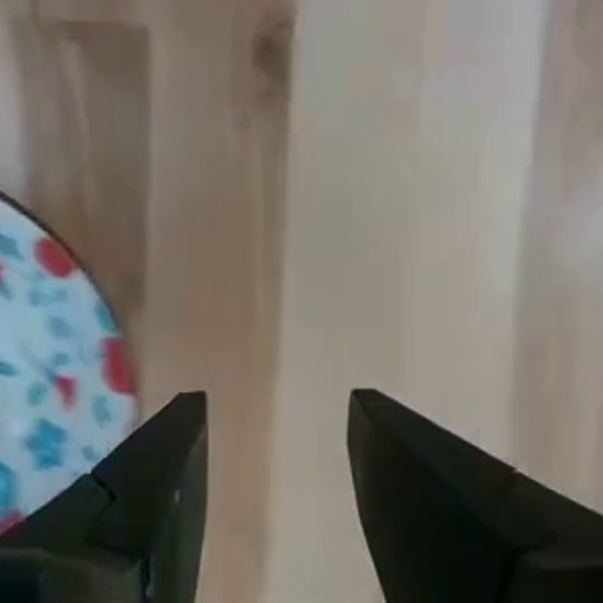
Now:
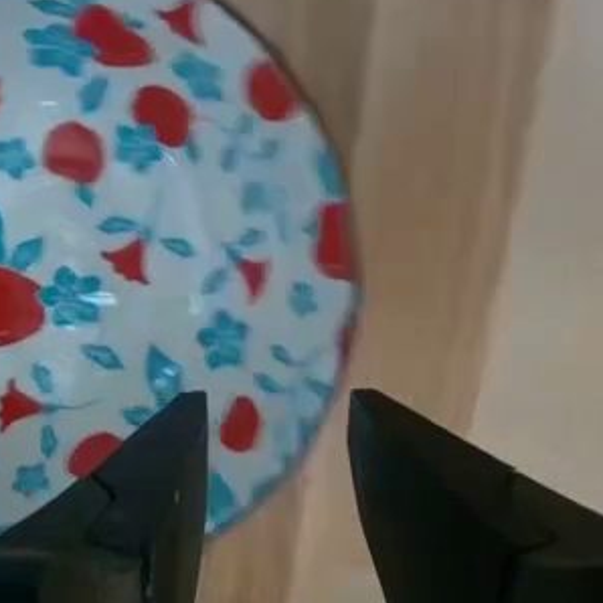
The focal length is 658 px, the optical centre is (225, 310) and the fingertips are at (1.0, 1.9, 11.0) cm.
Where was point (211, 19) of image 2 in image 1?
[1, 210]
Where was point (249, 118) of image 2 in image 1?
[43, 273]
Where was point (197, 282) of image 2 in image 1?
[21, 396]
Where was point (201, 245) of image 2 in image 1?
[21, 366]
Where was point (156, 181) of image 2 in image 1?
out of view
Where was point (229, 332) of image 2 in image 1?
[50, 437]
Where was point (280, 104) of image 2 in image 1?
[63, 267]
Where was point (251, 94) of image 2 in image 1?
[41, 258]
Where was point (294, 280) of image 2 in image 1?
[94, 394]
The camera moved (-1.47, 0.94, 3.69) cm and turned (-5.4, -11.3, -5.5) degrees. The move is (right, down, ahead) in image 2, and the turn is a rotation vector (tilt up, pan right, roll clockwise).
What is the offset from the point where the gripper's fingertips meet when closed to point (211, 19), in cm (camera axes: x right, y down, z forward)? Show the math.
In image 1: (1, 210)
Lens distortion: small
Corrected for the turn = (1, 210) rotated by (5.4, 11.3, 5.5) degrees = (148, 137)
Shift in y = 137 - 19 = 118 px
Pixels from centre = 137 - 310 = -173 px
Depth = (focal length × move down - pixels from centre × move ahead) / shift = (658 × 0.94 - (-173) × 3.69) / 118 = (618.52 - (-638.37)) / 118 = 1256.89 / 118 = 10.7 cm
Right of the camera = (x - centre x) × depth / focal length = (211 - 225) × 10.7 / 658 = -0.2 cm
Down from the camera = (y - centre y) × depth / focal length = (19 - 310) × 10.7 / 658 = -4.7 cm
From the fingertips = (right, down, depth) - fingertips = (-0.2, -4.7, 10.7) - (1.0, 1.9, 11.0) = (-1.2, -6.6, -0.3) cm
Between the fingers? no
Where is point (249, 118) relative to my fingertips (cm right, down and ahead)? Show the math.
In image 1: (43, 273)
Lens distortion: small
Corrected for the turn = (43, 273) rotated by (5.4, 11.3, 5.5) degrees = (183, 202)
Shift in y = 202 - 118 = 84 px
Pixels from centre = 202 - 310 = -108 px
Depth = (focal length × move down - pixels from centre × move ahead) / shift = (658 × 0.94 - (-108) × 3.69) / 84 = (618.52 - (-398.52)) / 84 = 1017.04 / 84 = 12.1 cm
Right of the camera = (x - centre x) × depth / focal length = (249 - 225) × 12.1 / 658 = 0.4 cm
Down from the camera = (y - centre y) × depth / focal length = (118 - 310) × 12.1 / 658 = -3.5 cm
From the fingertips = (right, down, depth) - fingertips = (0.4, -3.5, 12.1) - (1.0, 1.9, 11.0) = (-0.6, -5.4, 1.1) cm
Between the fingers? no
